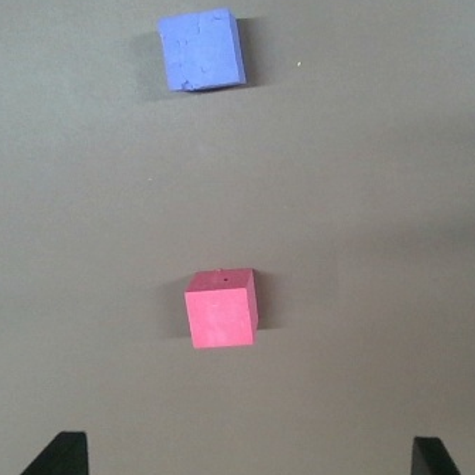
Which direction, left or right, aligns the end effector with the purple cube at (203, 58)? left
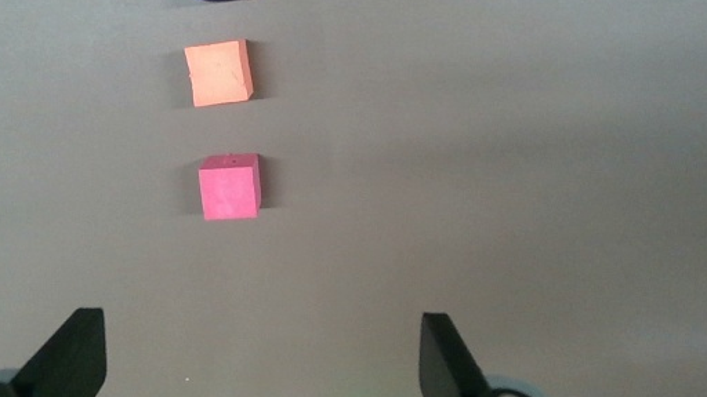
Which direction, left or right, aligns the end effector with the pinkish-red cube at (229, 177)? left
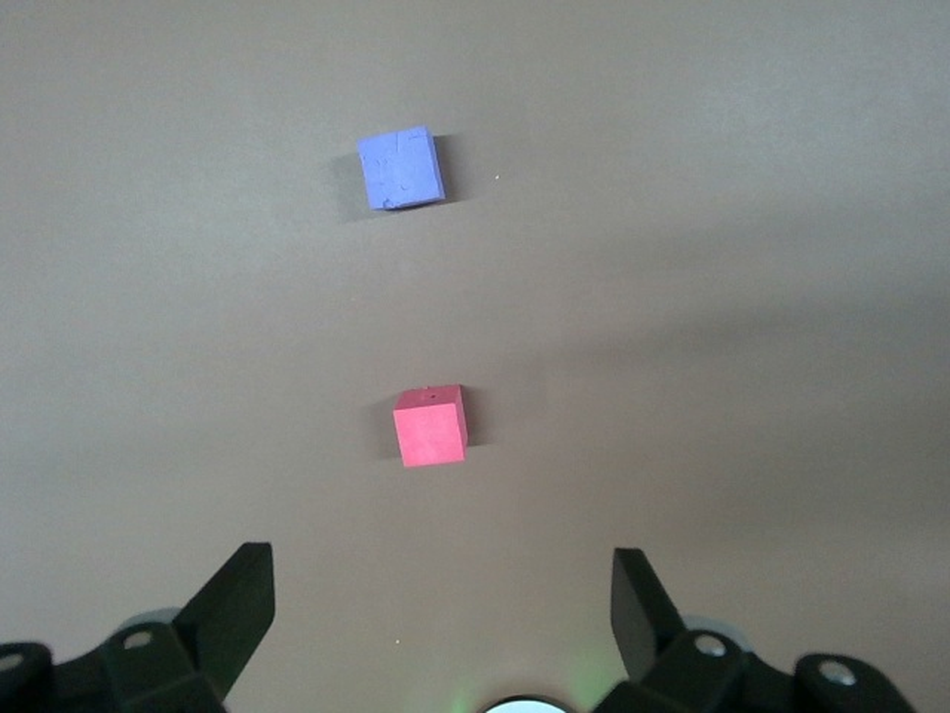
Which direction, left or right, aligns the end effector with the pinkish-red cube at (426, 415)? left
